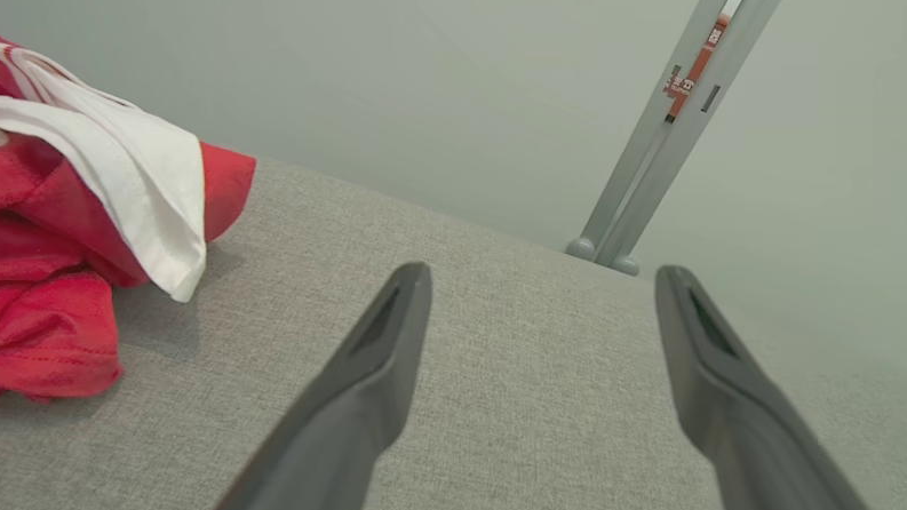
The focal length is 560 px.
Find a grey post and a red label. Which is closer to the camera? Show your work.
Grey post: pixel (655, 175), depth ~ 73.6 cm
Red label: pixel (700, 65), depth ~ 66.5 cm
Depths: 66.5 < 73.6
Closer: red label
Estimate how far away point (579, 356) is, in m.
0.343
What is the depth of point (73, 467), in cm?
19.2
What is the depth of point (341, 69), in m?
0.666
